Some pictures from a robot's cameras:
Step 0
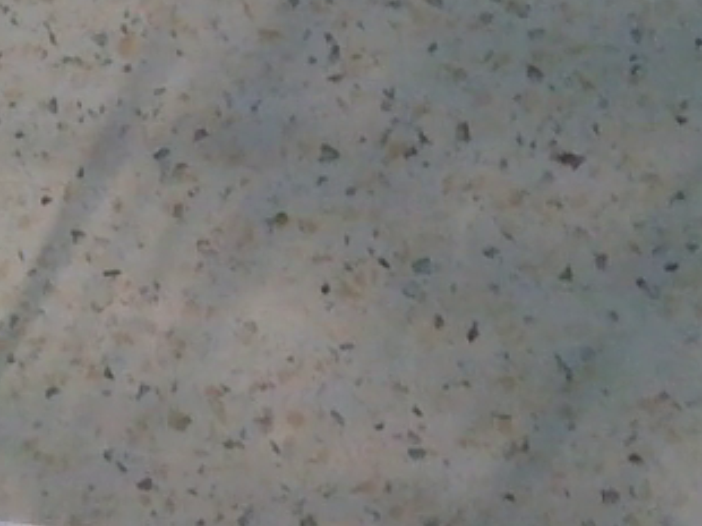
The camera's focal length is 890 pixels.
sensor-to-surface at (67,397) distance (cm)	16
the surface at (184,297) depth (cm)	16
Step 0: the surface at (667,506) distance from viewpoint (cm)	14
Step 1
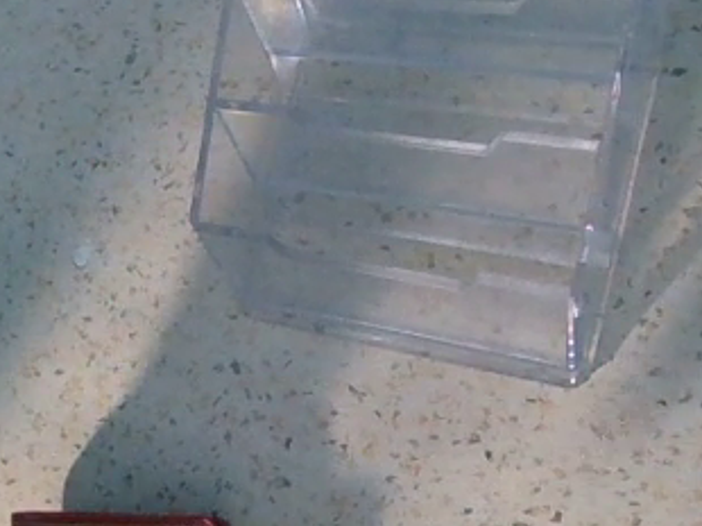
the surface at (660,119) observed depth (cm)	25
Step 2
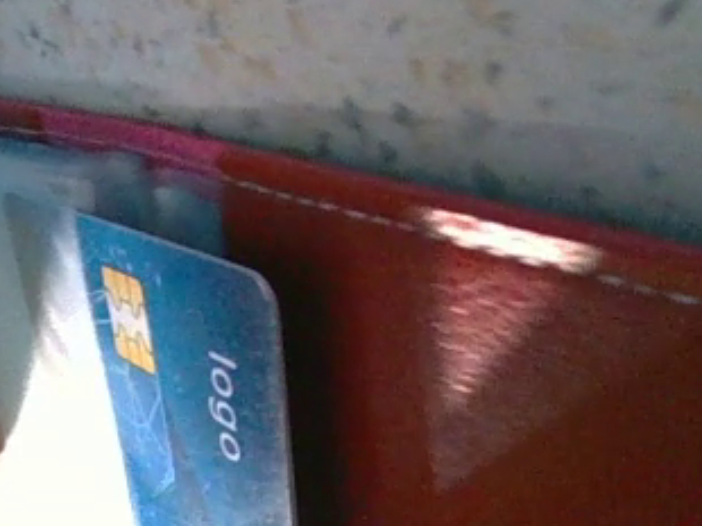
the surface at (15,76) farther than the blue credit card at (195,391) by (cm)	4
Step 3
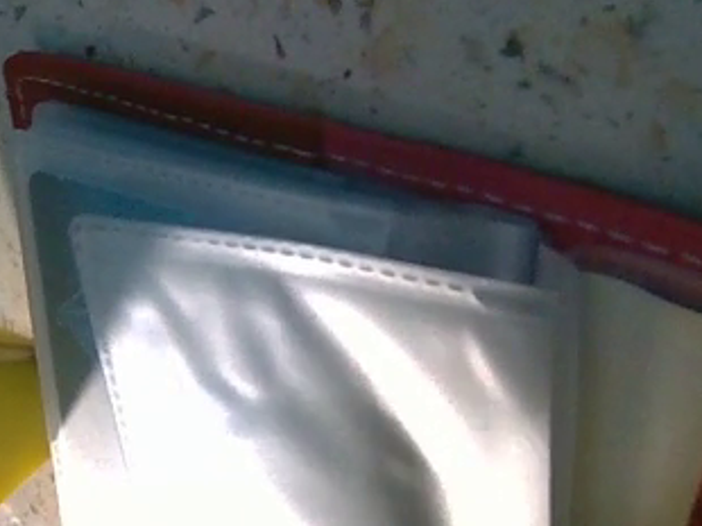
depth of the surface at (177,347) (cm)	10
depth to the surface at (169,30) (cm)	10
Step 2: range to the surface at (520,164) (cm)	7
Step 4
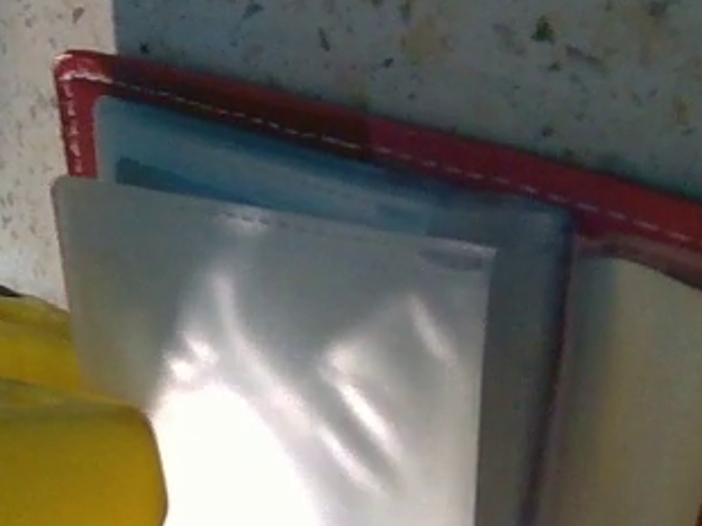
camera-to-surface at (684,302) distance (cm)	7
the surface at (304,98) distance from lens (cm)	10
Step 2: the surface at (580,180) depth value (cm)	7
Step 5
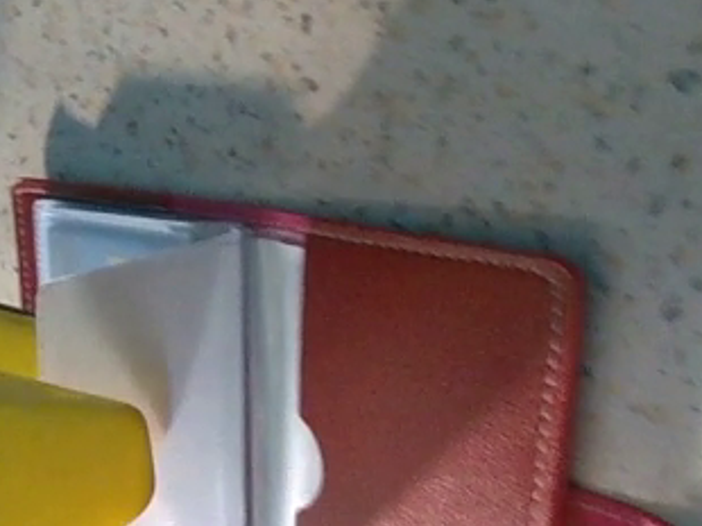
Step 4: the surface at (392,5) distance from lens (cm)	9
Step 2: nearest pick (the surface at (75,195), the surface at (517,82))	surface at (517,82)
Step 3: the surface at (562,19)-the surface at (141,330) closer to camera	surface at (562,19)
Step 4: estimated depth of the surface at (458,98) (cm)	9
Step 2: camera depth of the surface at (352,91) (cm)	8
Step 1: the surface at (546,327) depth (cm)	25
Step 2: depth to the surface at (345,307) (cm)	8
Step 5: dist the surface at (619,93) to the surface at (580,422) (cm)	5
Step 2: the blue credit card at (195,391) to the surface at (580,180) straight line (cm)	4
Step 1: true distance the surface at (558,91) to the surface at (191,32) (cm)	13
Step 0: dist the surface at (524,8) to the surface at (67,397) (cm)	11
